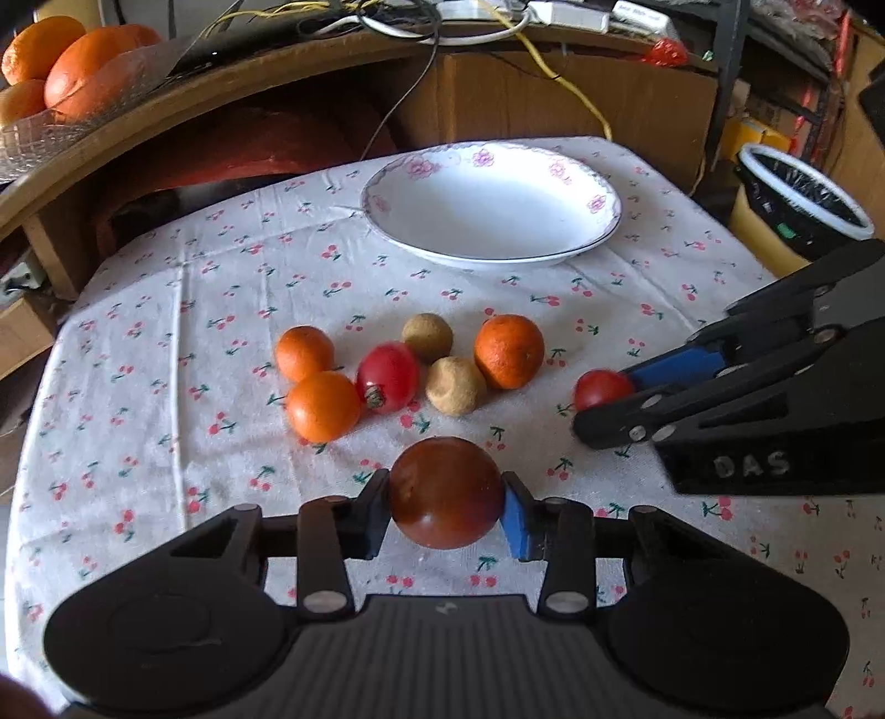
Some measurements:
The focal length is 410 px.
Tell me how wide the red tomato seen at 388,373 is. 3.2 cm
